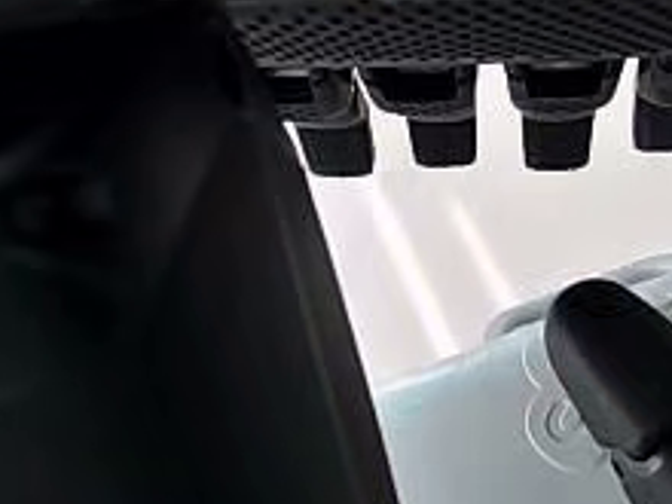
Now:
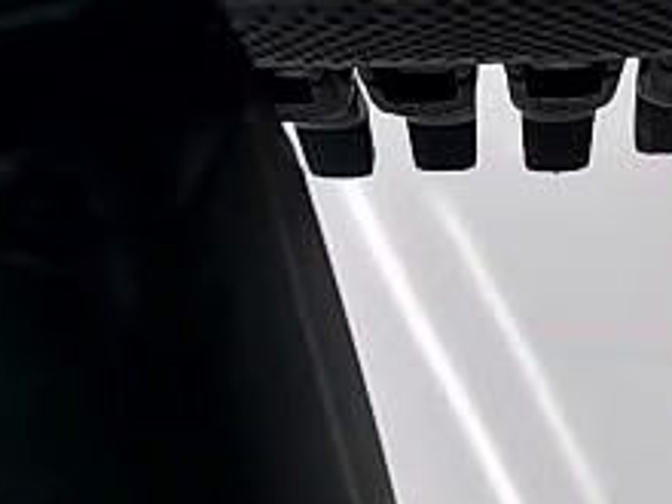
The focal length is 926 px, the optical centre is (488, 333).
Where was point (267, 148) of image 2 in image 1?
on the gripper
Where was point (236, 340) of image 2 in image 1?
on the gripper
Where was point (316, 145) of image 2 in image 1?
on the gripper
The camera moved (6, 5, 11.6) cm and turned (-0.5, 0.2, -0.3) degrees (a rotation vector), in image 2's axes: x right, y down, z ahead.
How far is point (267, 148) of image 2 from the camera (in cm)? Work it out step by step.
Match in image 1: it moves with the camera, so can't triangulate
Estimated depth: about 5.8 cm
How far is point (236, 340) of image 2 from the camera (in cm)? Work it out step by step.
Match in image 1: it moves with the camera, so can't triangulate
Estimated depth: about 5.6 cm
